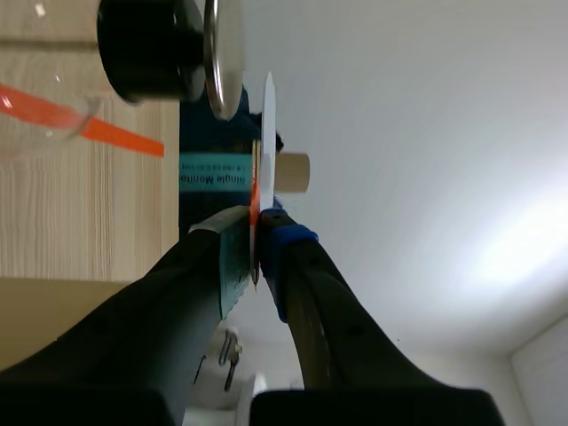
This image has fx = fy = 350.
| farther of the cap at x=224, y=53 and the point at x=505, y=78 | The point at x=505, y=78. |
| the cap at x=224, y=53 to the point at x=500, y=118 straight line | 43 in. |
| the point at x=86, y=197 distance from lens | 12 in. |
| measured depth of the point at x=240, y=144 | 24 in. |
| depth of the point at x=97, y=208 | 12 in. |
